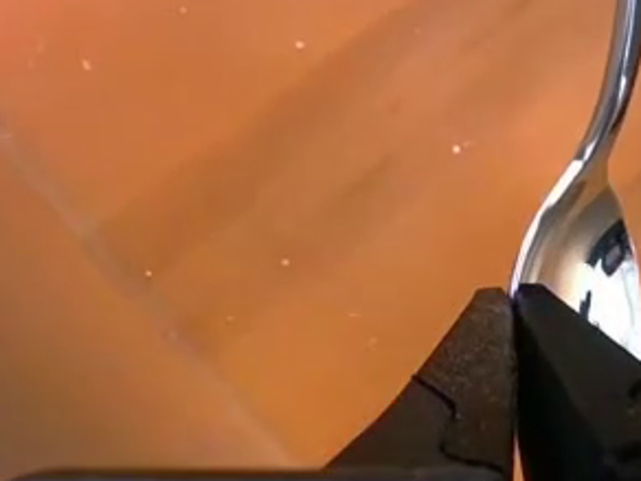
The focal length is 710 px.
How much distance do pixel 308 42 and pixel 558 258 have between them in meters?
0.062

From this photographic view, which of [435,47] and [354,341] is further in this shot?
[354,341]

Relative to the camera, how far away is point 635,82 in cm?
13.6

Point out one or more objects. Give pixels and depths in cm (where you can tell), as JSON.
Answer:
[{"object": "steel spoon", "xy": [611, 207]}, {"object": "orange board", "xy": [170, 185], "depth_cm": 14.6}]

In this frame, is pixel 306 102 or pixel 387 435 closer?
pixel 387 435

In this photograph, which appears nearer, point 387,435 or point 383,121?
point 387,435

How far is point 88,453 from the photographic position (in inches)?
6.42

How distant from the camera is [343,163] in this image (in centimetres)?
14.4

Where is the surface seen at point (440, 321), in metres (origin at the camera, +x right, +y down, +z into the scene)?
(0.026, 0.018, 0.154)

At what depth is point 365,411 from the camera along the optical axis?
16.1 centimetres

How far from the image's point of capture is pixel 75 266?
0.150 m

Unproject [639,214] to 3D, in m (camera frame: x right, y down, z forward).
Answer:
(0.069, -0.005, 0.145)

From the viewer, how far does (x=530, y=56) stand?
5.34 inches

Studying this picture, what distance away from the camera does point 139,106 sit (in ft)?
0.463

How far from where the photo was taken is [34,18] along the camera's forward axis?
0.136 m

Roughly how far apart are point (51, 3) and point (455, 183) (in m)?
0.083

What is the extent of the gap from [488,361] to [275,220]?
7.7 cm

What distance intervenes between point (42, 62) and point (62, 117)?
10mm
